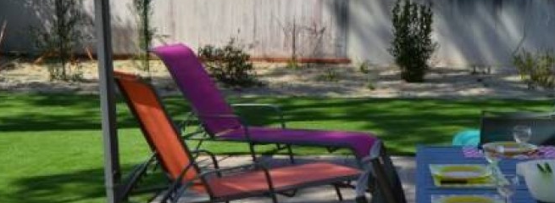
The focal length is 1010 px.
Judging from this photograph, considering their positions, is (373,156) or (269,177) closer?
(373,156)

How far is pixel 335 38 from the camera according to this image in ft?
50.3

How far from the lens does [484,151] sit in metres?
4.63

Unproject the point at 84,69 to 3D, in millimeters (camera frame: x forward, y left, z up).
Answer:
(14880, 2700, 460)

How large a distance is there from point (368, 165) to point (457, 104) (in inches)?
317

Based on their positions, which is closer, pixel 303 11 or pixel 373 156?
pixel 373 156

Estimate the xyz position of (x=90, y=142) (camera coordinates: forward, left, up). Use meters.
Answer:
(8.93, 1.57, -0.34)

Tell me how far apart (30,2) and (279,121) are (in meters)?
7.30

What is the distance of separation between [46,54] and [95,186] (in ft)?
26.0

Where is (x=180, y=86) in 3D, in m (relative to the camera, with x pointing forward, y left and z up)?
(6.79, 0.63, 0.10)

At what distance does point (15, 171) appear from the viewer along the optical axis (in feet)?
25.3

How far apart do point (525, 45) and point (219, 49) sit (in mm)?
4586

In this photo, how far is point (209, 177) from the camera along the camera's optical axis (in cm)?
566

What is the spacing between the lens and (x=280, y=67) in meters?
15.1

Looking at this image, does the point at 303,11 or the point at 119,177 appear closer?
the point at 119,177

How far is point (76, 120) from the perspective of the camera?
10307 mm

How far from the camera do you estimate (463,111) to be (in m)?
10.7

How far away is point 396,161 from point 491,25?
767 centimetres

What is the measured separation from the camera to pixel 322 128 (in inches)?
380

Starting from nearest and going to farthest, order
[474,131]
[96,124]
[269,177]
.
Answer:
[269,177] < [474,131] < [96,124]

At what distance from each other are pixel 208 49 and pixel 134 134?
444 centimetres

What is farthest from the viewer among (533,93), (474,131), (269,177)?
(533,93)

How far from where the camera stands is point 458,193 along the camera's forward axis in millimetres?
3814
